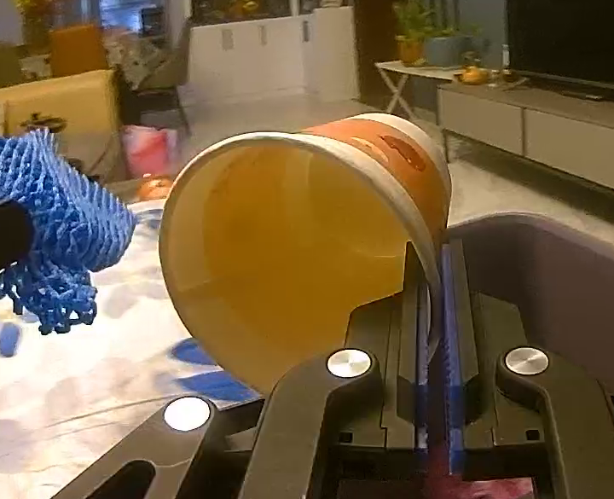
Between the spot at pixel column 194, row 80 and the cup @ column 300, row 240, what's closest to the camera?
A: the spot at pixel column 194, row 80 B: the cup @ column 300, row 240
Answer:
B: the cup @ column 300, row 240
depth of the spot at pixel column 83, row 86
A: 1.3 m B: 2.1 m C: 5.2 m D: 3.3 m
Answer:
B: 2.1 m
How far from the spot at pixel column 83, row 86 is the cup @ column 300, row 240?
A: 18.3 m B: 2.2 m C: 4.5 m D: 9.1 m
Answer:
B: 2.2 m
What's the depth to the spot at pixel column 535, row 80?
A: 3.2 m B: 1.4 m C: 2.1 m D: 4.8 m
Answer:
C: 2.1 m
